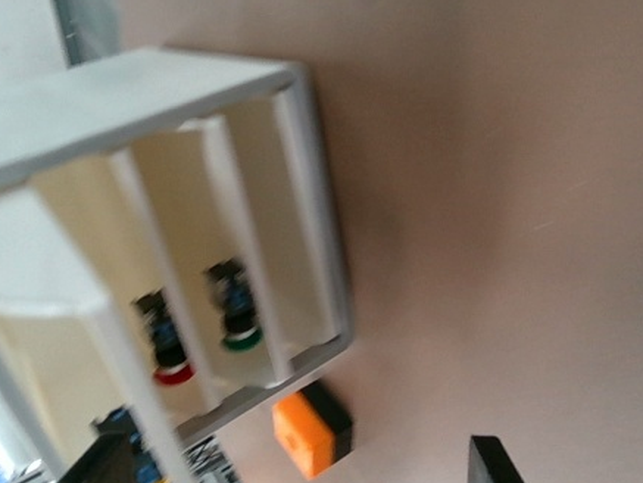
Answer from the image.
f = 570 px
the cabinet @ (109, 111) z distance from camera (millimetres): 414
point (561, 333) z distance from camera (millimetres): 334
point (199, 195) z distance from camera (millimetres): 468
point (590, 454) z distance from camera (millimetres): 351
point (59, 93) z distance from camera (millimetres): 515
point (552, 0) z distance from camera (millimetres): 261
